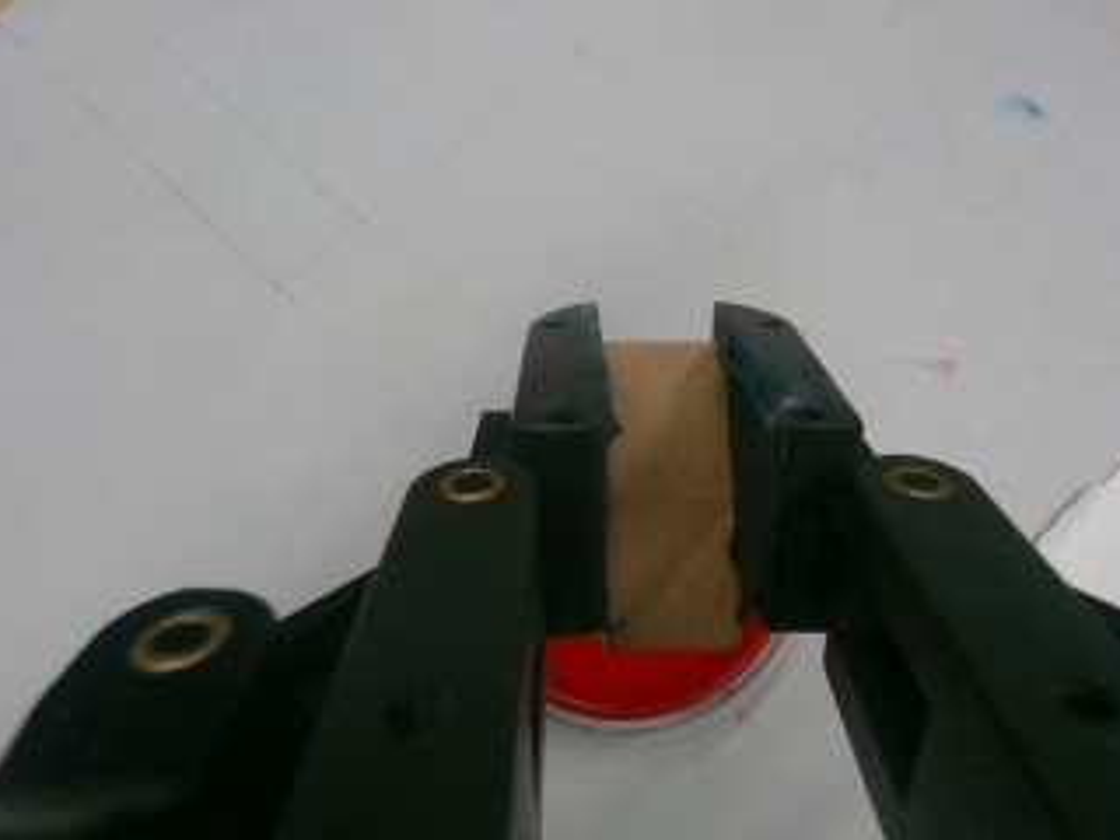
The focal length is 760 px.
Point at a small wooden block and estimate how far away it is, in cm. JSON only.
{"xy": [670, 502], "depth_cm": 9.6}
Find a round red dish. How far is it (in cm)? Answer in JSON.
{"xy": [617, 687], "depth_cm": 15.9}
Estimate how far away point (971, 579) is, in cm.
6.5
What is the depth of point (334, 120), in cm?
23.2
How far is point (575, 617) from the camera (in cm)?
8.5
